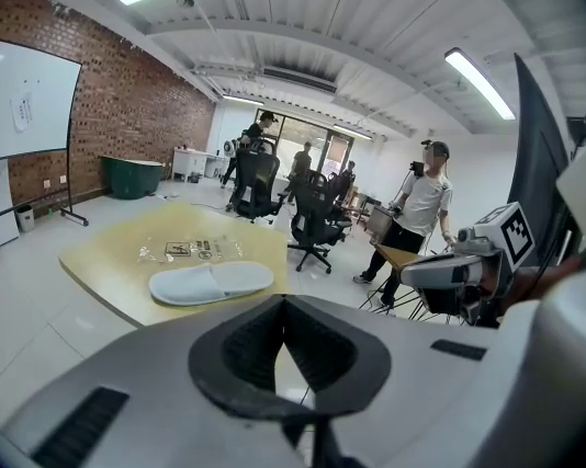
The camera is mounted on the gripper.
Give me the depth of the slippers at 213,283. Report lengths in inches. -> 13.7 inches
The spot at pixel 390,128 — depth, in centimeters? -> 349.3 centimeters
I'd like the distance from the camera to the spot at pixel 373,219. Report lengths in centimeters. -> 410.3 centimeters
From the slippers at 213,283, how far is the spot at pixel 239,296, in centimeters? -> 7.4 centimeters
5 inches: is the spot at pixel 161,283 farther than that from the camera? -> yes
